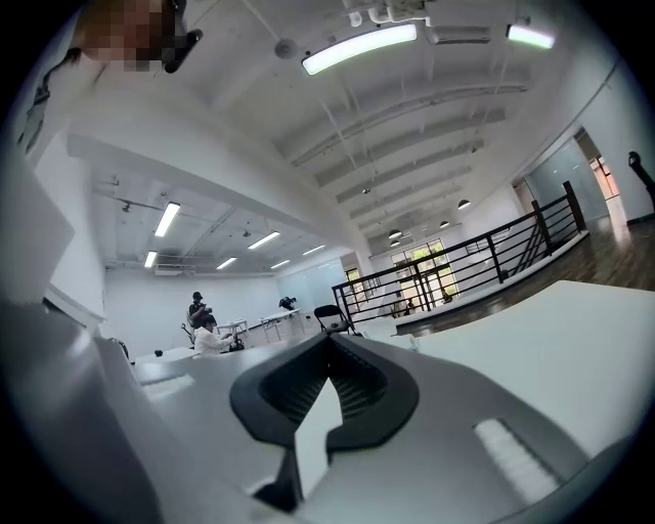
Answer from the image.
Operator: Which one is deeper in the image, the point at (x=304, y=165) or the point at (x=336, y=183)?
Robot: The point at (x=336, y=183).
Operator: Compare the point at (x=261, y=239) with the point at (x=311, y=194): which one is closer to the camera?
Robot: The point at (x=311, y=194).
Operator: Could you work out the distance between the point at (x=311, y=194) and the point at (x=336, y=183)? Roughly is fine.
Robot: 1.3 meters.
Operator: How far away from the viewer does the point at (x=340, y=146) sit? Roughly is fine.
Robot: 2.8 meters.
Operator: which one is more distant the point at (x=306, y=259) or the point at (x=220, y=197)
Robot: The point at (x=306, y=259).
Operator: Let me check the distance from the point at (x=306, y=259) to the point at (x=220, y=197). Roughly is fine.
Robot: 4.8 meters.
